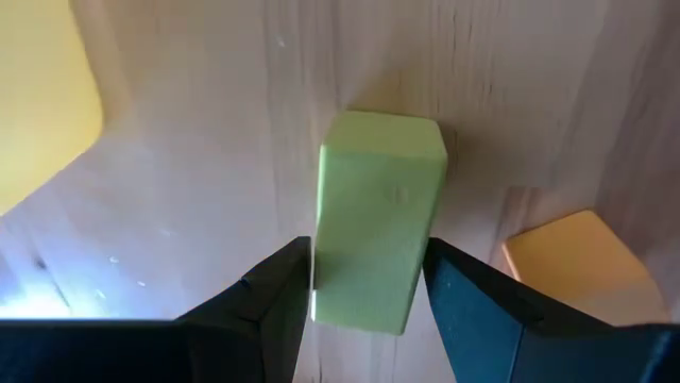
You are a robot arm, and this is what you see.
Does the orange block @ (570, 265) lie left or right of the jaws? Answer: right
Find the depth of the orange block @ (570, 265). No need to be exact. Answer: 97 mm
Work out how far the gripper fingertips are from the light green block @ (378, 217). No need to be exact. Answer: 28 mm
